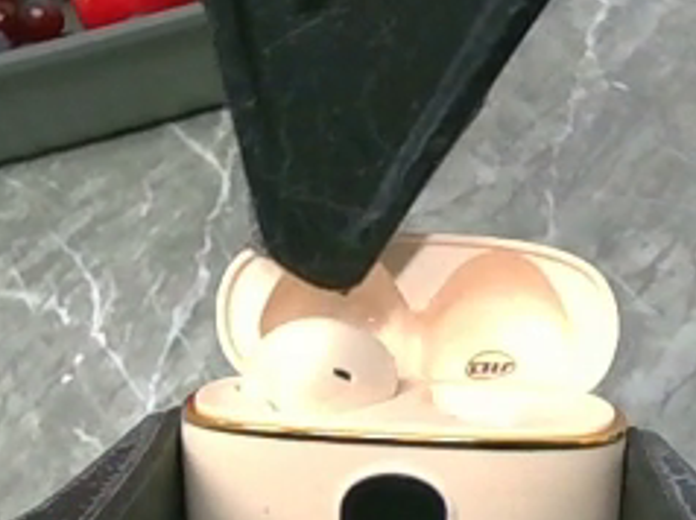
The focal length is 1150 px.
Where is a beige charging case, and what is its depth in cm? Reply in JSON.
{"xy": [440, 515], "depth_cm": 13.0}
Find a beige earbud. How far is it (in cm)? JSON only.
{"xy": [323, 366], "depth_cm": 13.5}
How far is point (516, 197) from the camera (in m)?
0.49
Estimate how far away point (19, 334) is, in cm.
45.6
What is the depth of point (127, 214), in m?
0.51
